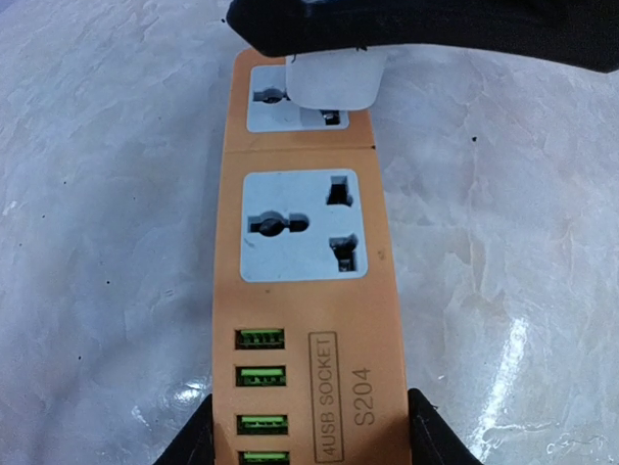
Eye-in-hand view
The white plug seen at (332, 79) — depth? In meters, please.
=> The depth is 0.091 m.
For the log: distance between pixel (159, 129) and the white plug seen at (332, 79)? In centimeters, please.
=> Estimated: 10.0 cm.
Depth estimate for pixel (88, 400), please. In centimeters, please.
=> Pixel (88, 400) sits about 10.5 cm away.
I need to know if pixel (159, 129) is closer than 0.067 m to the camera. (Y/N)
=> N
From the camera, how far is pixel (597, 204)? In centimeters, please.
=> Around 13.9 cm.
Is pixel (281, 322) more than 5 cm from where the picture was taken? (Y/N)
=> Y
